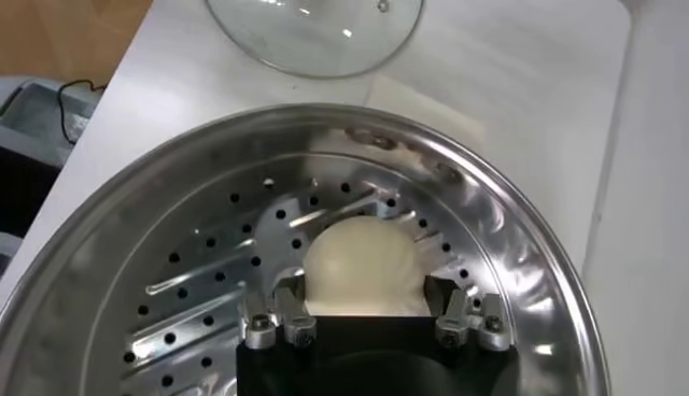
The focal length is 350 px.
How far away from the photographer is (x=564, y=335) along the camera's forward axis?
19.0 centimetres

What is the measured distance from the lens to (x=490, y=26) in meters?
0.469

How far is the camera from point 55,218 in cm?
34.8

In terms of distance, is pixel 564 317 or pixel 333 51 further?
pixel 333 51

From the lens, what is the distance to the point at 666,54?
19.84 inches

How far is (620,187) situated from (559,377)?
0.375 metres

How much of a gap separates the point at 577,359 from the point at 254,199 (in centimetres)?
21.6

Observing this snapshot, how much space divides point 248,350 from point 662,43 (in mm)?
678

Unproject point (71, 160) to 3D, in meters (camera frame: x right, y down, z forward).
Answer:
(-0.285, -0.040, 0.359)

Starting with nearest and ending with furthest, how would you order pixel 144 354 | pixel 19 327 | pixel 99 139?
pixel 19 327, pixel 144 354, pixel 99 139

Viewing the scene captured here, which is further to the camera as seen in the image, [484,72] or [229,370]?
[484,72]

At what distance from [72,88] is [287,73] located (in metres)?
0.805

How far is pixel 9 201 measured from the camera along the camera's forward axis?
0.699 m

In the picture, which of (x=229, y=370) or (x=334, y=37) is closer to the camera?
(x=229, y=370)

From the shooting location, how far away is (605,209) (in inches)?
17.62

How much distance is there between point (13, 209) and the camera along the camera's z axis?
712 millimetres

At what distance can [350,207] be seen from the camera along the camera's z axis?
253 millimetres

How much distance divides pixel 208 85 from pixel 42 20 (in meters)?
1.171

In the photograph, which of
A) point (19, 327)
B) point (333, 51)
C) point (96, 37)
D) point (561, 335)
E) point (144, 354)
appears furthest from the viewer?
point (96, 37)

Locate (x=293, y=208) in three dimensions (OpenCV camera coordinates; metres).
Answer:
(-0.039, 0.006, 0.247)

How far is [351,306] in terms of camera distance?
0.205m

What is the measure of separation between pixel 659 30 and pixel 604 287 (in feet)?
1.273

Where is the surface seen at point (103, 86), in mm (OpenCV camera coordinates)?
(-764, -352, 1090)
